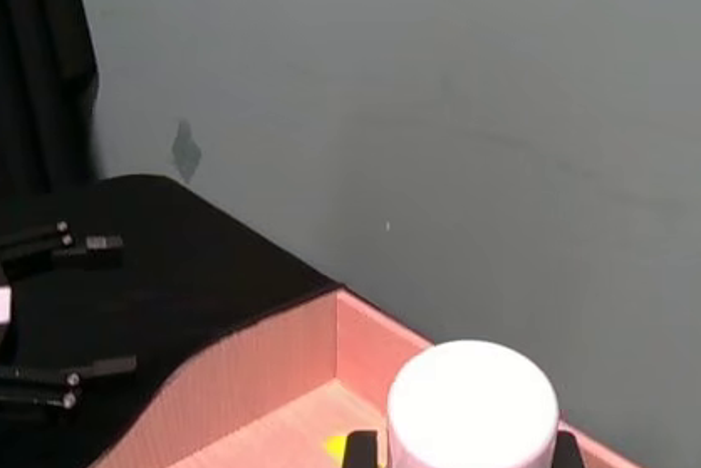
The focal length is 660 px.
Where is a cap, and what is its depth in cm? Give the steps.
Pixel: (470, 408)
Edge pixels: (389, 441), (554, 441)
Span in pixels = 554 - 389 = 165 px
True span ≈ 3.2 cm
Depth = focal length * true span / span in pixels = 660 * 3.2 / 165 = 12.8 cm
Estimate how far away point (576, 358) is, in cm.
45.2
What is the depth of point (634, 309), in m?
0.407
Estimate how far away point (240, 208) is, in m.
0.717
